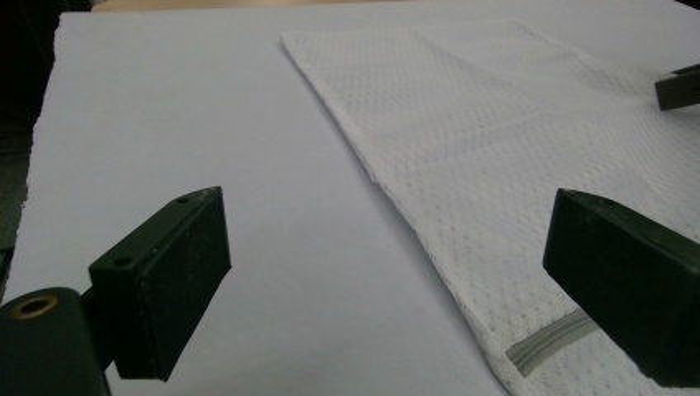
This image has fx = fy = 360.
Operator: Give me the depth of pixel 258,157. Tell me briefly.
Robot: Estimated at 22.3 cm.
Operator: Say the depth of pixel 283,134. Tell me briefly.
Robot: 24.0 cm from the camera.
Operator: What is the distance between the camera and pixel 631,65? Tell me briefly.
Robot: Maybe 35.8 cm.
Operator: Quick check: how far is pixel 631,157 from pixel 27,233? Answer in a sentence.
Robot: My estimate is 36.2 cm.
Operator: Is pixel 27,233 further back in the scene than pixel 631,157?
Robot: no
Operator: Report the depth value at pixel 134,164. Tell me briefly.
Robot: 21.2 cm or so.
